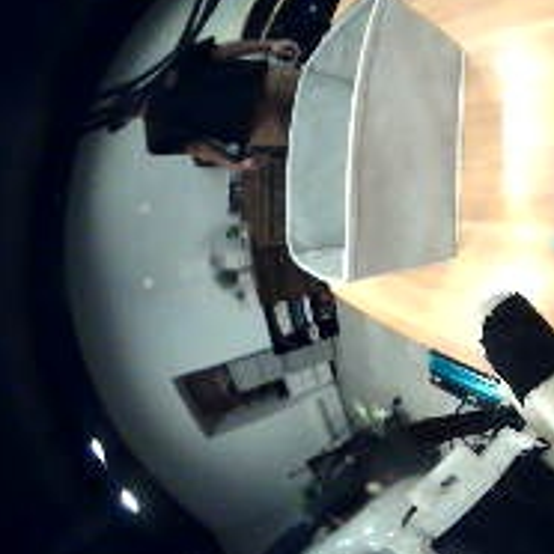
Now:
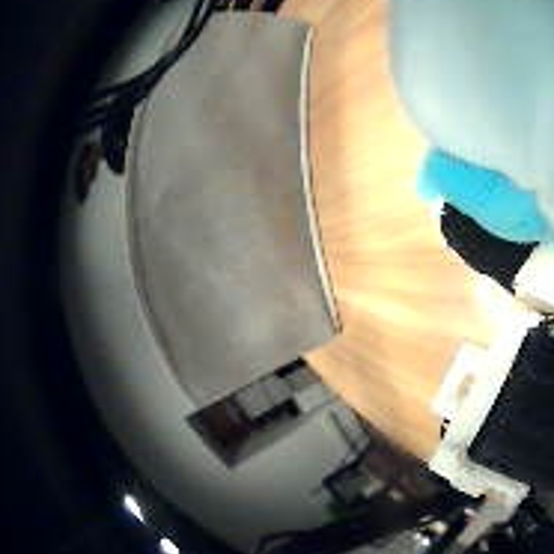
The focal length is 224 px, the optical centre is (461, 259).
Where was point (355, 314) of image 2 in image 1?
[480, 238]
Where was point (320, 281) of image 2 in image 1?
[454, 216]
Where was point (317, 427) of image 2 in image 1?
[302, 412]
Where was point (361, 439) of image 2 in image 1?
[344, 432]
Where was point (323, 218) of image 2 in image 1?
[469, 177]
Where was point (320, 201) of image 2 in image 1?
[470, 167]
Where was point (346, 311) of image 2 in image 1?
[470, 238]
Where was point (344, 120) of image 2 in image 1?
[507, 127]
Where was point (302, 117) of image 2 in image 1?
[461, 114]
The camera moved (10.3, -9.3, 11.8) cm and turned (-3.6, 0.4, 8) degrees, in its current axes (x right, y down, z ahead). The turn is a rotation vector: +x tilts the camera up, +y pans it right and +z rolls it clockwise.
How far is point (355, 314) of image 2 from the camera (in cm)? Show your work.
In image 1: (480, 238)
Lens distortion: too large to triangulate
Depth by eye ≈ 17.0 cm
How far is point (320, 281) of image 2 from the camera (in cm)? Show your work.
In image 1: (454, 216)
Lens distortion: too large to triangulate
Depth by eye ≈ 17.5 cm
